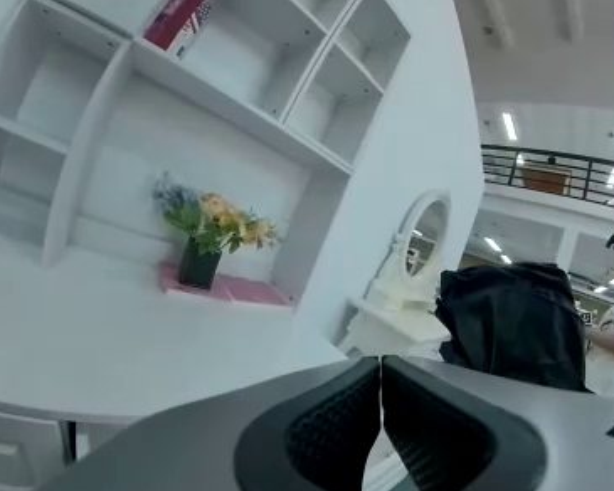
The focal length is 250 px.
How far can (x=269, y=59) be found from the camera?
2.544 feet

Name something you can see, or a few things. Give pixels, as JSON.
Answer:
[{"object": "umbrella", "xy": [512, 322]}]

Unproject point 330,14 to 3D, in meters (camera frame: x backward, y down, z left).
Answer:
(-0.652, -0.749, -0.032)

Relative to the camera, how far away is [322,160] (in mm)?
796

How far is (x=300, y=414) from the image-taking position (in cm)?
6.8

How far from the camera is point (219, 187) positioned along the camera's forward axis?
0.844 metres

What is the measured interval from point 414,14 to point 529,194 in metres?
3.658

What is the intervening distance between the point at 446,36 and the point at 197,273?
1903 mm

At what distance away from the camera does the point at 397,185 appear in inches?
52.35

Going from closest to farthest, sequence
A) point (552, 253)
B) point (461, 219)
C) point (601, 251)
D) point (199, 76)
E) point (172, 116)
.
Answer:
1. point (199, 76)
2. point (172, 116)
3. point (461, 219)
4. point (601, 251)
5. point (552, 253)

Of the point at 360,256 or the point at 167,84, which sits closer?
the point at 167,84

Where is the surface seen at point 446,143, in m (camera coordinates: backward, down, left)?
(-1.497, -0.720, -0.941)

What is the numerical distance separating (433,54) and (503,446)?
5.857 ft

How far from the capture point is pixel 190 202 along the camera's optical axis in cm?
73.9

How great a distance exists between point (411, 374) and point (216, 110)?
83.3cm

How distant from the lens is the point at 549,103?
312.9 cm

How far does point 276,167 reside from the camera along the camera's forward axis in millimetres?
927

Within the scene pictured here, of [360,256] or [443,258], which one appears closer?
[360,256]
